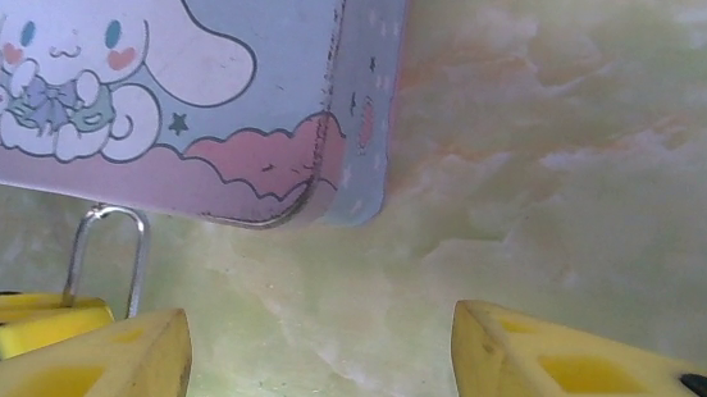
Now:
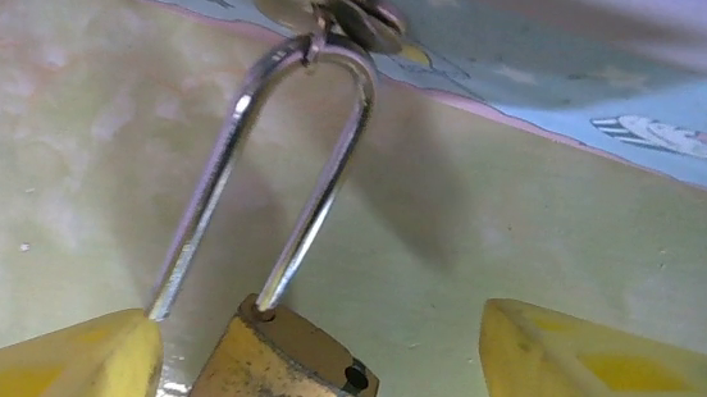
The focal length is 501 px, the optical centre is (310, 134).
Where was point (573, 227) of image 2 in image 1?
[195, 309]
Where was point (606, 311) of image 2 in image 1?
[205, 353]
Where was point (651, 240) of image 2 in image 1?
[225, 316]
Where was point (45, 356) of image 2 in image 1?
on the gripper
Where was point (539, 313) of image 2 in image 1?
on the gripper
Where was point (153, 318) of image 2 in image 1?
on the gripper
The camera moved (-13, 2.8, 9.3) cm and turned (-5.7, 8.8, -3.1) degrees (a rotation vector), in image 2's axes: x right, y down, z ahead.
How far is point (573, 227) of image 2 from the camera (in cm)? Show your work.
Same point in image 1: (195, 309)
Lens distortion: small
With the camera's turn undone = (195, 309) rotated by (5.7, -8.8, 3.1) degrees = (107, 253)
Shift in x = 107 − 573 = -466 px
Pixels from centre = 107 − 310 = -203 px
Depth = (focal length × move right − pixels from centre × move ahead) ÷ shift = (501 × (-13) − (-203) × 9.3) ÷ (-466) = (-6513 − (-1887.9)) ÷ (-466) = -4625.1 ÷ (-466) = 9.9 cm
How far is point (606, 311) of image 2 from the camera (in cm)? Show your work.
Same point in image 1: (205, 353)
Lens distortion: small
With the camera's turn undone = (205, 353) rotated by (5.7, -8.8, 3.1) degrees = (116, 296)
Shift in x = 116 − 606 = -490 px
Pixels from centre = 116 − 310 = -194 px
Depth = (focal length × move right − pixels from centre × move ahead) ÷ shift = (501 × (-13) − (-194) × 9.3) ÷ (-490) = (-6513 − (-1804.2)) ÷ (-490) = -4708.8 ÷ (-490) = 9.6 cm
